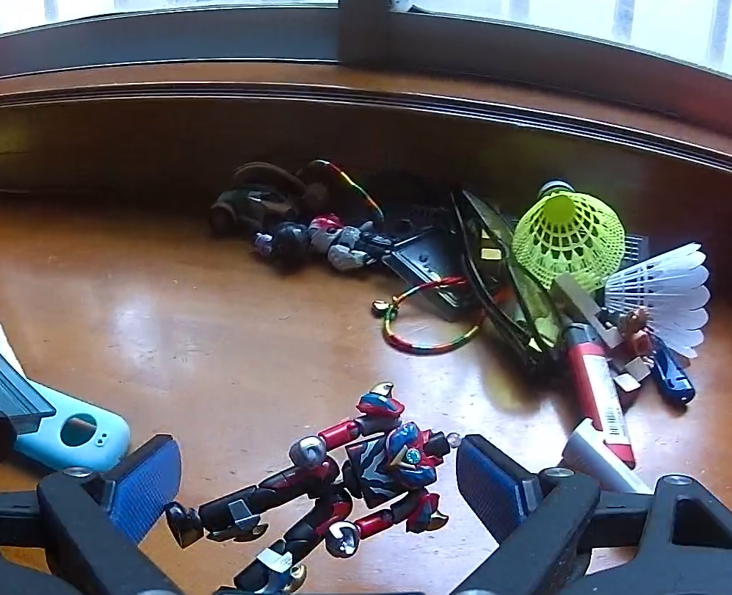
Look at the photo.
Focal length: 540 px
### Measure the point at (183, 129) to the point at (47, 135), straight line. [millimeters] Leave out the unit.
138

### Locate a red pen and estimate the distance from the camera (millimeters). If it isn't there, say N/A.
(595, 388), 234 millimetres

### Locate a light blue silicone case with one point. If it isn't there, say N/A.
(71, 435)

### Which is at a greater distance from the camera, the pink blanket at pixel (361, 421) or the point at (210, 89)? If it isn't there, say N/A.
N/A

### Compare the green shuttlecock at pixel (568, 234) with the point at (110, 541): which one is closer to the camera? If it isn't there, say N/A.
point at (110, 541)

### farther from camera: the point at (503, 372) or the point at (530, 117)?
point at (530, 117)

